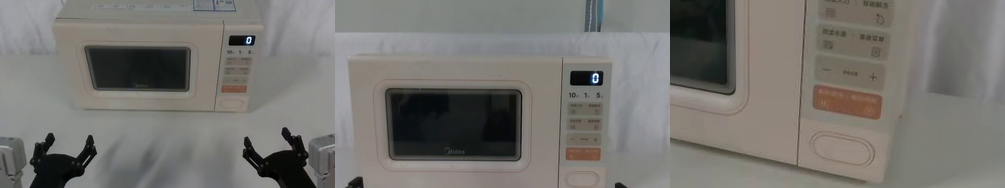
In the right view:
| the button near (845, 147) length | 6 centimeters |
